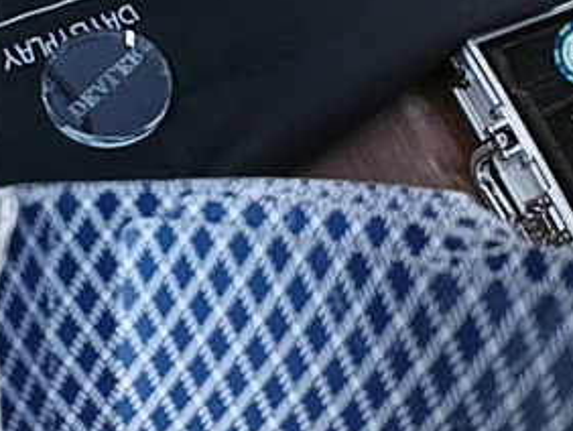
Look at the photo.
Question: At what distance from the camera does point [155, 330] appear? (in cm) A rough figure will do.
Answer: 6 centimetres

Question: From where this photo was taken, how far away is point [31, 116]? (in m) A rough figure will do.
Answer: 0.29 metres

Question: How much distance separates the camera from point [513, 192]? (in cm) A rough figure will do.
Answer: 35 centimetres

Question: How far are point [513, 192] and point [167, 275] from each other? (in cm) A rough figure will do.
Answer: 32 centimetres

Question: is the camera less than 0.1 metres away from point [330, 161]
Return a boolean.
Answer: False

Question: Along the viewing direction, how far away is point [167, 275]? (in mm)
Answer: 61 millimetres

